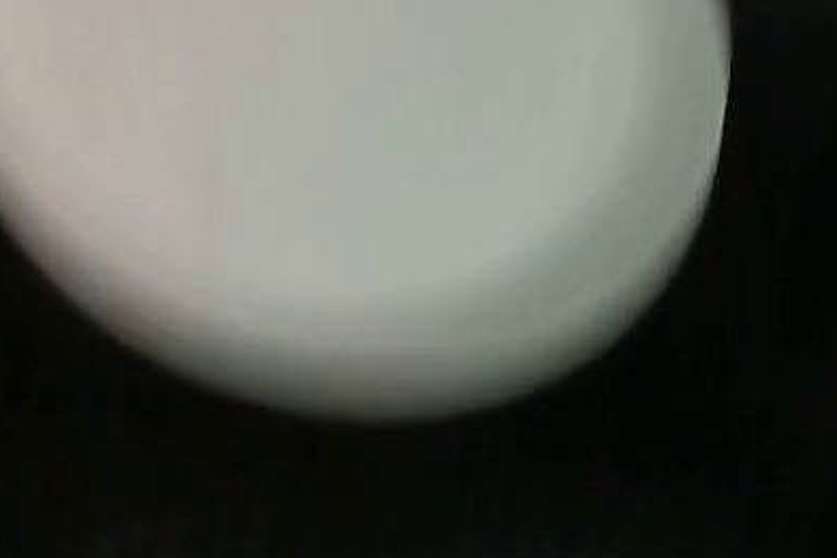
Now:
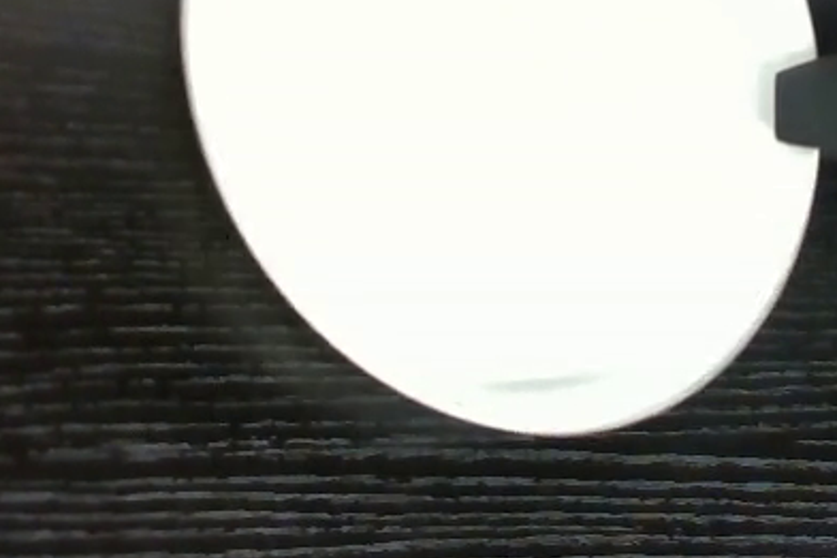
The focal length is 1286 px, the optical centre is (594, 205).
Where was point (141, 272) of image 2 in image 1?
out of view
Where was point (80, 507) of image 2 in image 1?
out of view
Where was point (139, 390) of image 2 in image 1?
out of view
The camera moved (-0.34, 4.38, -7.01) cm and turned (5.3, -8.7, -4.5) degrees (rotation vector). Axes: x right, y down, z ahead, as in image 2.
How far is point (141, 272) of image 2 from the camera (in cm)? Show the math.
In image 1: out of view, so can't triangulate
Depth by eye ≈ 32.8 cm
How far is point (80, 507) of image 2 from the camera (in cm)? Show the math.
In image 1: out of view, so can't triangulate
Depth by eye ≈ 31.0 cm
